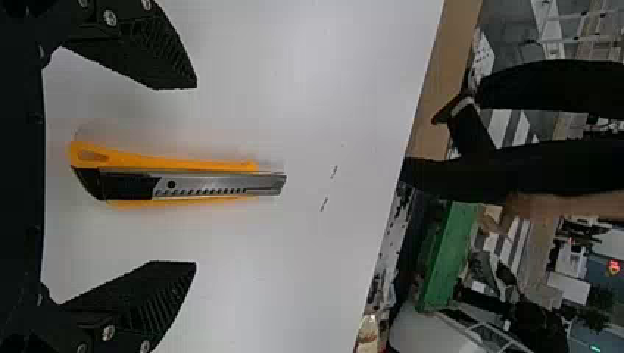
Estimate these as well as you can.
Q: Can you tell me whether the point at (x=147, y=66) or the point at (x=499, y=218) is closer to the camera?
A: point at (x=147, y=66)
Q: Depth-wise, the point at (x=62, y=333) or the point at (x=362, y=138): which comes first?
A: point at (x=62, y=333)
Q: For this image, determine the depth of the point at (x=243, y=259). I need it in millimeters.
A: 281
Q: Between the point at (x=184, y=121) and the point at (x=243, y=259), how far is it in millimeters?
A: 130
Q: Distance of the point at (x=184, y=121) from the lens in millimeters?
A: 222
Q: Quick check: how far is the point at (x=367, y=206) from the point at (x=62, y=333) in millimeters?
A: 330
